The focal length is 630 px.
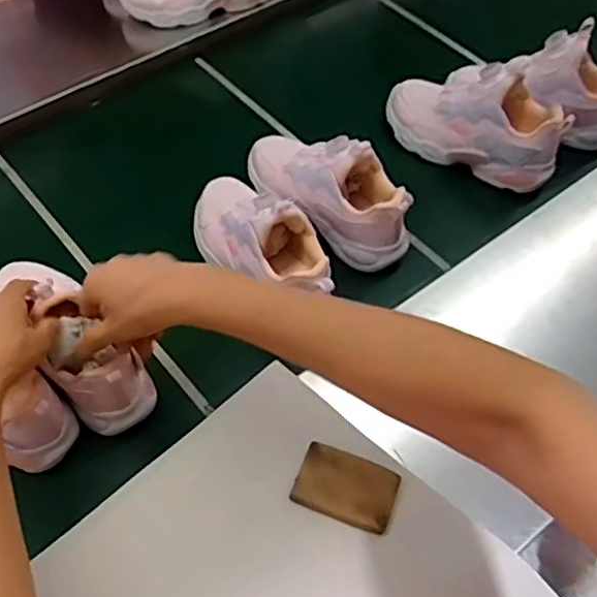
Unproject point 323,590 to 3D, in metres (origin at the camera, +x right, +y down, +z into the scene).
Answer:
(0.018, 0.208, 0.435)

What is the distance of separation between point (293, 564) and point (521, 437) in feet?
0.63

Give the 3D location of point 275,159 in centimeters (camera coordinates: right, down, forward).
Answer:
(-2.9, -15.4, 73.8)

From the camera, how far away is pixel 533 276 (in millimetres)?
715

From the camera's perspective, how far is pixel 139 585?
0.41 metres

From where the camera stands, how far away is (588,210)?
0.74 m

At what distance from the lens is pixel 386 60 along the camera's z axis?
3.486ft

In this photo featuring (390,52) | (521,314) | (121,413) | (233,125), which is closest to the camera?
(121,413)

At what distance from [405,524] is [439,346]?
0.15m

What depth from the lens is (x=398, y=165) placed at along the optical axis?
1.02 m

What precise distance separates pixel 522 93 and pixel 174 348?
0.50m

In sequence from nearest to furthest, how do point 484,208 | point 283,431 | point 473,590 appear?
point 473,590
point 283,431
point 484,208

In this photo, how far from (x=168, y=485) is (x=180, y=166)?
88.7 centimetres

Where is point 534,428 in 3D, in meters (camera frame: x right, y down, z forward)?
(0.125, 0.070, 0.346)

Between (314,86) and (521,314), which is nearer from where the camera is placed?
(521,314)

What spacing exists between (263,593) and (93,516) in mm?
134

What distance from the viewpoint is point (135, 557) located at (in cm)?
42.4

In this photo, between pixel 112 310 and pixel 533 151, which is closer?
pixel 112 310

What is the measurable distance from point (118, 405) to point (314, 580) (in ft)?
0.73

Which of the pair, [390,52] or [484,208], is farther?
[390,52]

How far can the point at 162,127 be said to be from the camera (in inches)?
47.77

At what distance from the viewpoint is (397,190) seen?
2.236 feet

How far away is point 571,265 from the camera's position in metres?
0.73
